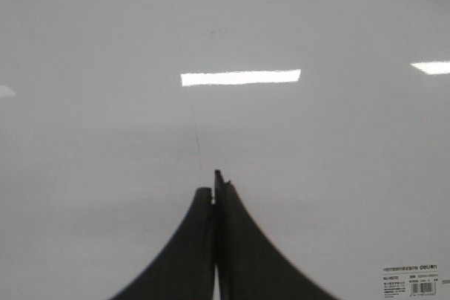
Question: Determine if the end effector, advanced 7 cm along its pointing direction, would still be short of the printed label located at (411, 282). Answer in JSON.
Answer: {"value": true}

Question: What move in the plane normal to the approach direction makes the tool tip face the printed label located at (411, 282) head-on in centimeters? No need to be exact. Answer in JSON. Positive means left and up.
Answer: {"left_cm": -16, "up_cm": -16}

